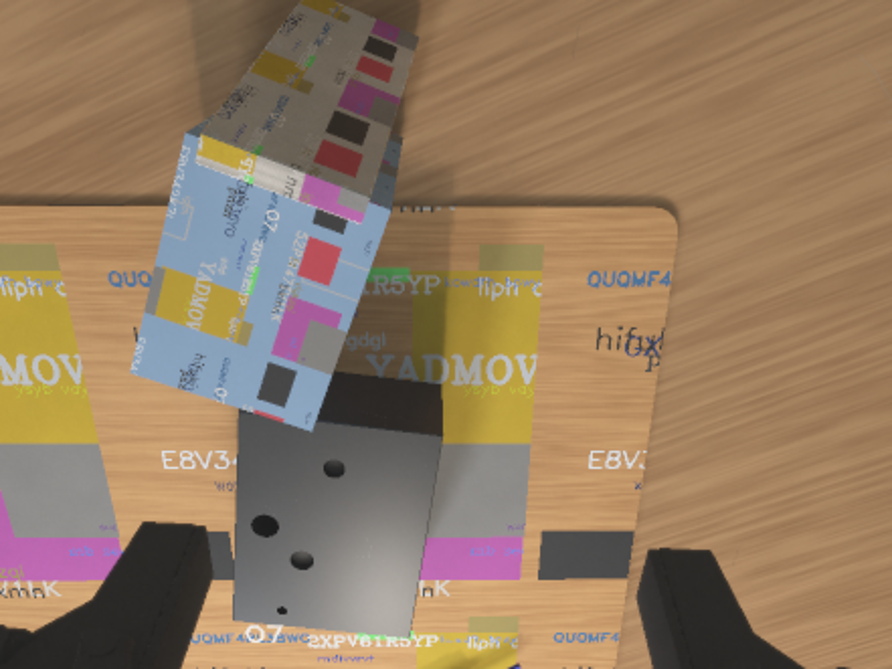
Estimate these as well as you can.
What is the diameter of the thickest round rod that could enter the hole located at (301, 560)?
About 1 cm.
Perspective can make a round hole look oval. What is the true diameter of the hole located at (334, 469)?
About 1 cm.
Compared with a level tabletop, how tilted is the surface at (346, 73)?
About 76°.
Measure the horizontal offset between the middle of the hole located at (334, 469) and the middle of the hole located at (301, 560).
About 5 cm.
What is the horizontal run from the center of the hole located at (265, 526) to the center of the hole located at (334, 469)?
About 4 cm.
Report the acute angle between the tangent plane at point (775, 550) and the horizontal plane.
About 0°.
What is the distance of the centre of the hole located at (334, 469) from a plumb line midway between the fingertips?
About 11 cm.
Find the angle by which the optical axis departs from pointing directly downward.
About 23°.
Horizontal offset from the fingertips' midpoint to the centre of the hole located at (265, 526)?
About 15 cm.
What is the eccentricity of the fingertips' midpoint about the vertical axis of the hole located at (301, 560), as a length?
About 16 cm.
